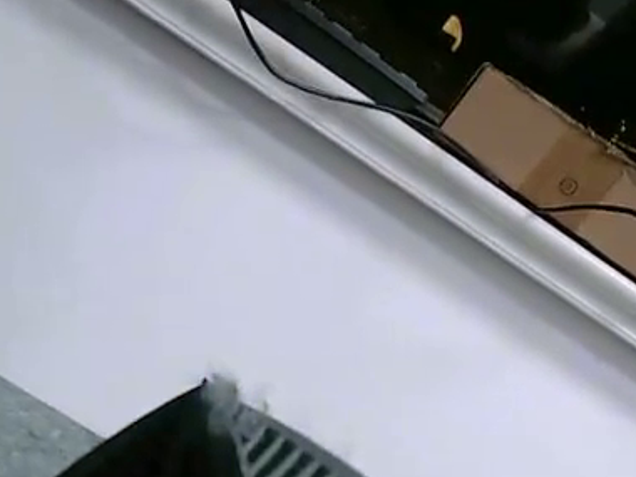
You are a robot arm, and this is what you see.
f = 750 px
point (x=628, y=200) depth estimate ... 46 cm
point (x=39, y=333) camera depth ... 47 cm
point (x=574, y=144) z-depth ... 48 cm
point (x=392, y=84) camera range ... 47 cm
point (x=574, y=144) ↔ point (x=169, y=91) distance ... 25 cm
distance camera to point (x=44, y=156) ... 46 cm
